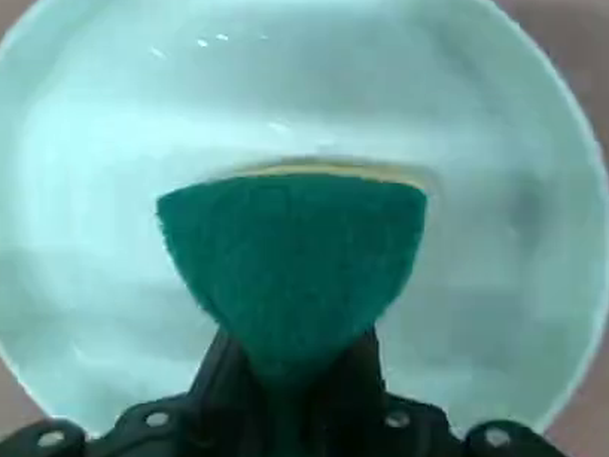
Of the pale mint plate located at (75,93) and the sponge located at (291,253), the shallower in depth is the sponge.
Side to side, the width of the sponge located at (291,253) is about five centimetres.
